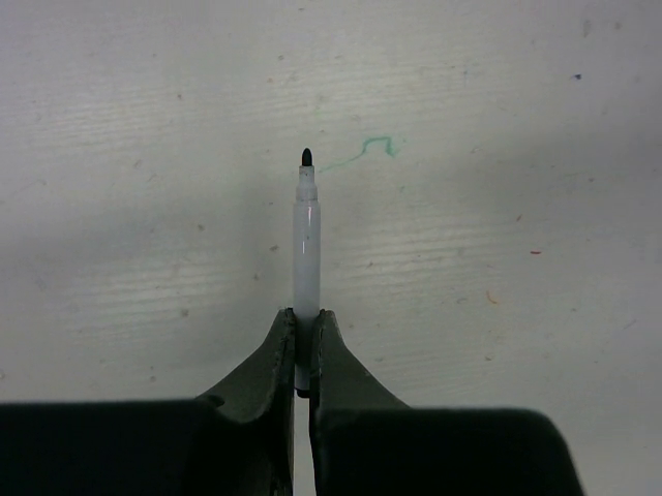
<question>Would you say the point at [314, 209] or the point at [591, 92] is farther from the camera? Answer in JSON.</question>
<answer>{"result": "point at [591, 92]"}</answer>
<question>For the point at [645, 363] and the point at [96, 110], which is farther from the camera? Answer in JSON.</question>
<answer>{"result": "point at [645, 363]"}</answer>
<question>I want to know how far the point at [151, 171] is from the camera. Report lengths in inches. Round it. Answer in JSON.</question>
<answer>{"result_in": 7}</answer>
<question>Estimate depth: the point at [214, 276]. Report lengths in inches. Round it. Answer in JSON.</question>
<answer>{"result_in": 7}</answer>
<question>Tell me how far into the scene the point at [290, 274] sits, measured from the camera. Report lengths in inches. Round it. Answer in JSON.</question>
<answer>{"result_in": 7}</answer>
